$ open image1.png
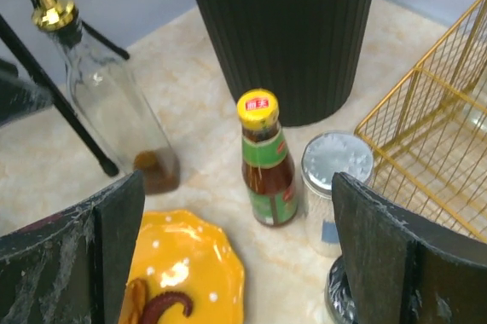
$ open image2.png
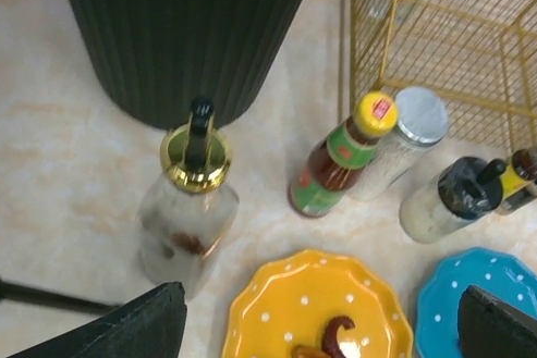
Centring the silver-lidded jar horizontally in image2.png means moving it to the left.
